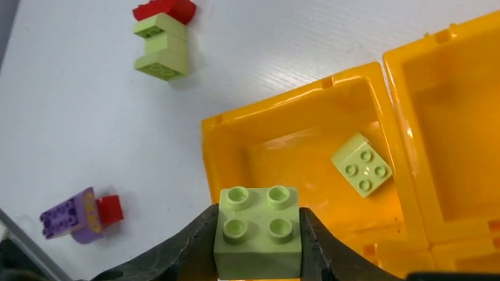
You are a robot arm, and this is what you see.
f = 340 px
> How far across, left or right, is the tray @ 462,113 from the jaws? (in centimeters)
Right by 14.7 centimeters.
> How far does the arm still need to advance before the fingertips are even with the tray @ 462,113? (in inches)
About 4.6 inches.
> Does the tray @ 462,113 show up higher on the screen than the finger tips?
Yes.
